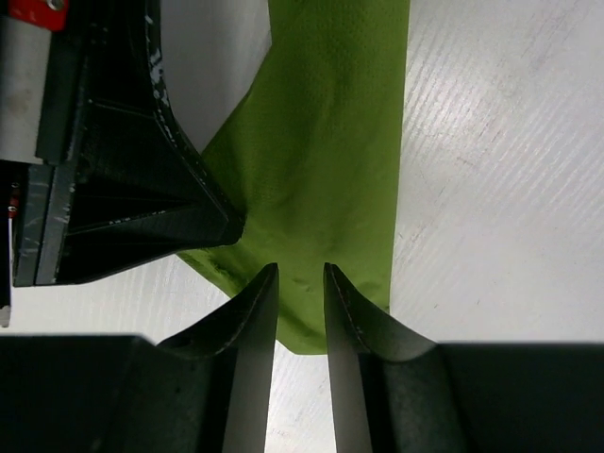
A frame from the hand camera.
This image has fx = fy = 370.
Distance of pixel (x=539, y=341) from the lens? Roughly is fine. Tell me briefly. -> The z-distance from the camera to pixel (x=539, y=341) is 8 inches.
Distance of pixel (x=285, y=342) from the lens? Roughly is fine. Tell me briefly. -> The z-distance from the camera to pixel (x=285, y=342) is 8 inches.
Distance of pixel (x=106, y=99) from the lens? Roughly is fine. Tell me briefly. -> The z-distance from the camera to pixel (x=106, y=99) is 4 inches.
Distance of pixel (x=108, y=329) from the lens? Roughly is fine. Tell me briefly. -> The z-distance from the camera to pixel (x=108, y=329) is 9 inches.
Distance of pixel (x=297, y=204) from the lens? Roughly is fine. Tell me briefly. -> The z-distance from the camera to pixel (x=297, y=204) is 6 inches.
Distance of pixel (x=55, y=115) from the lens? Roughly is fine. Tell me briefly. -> The z-distance from the camera to pixel (x=55, y=115) is 3 inches.
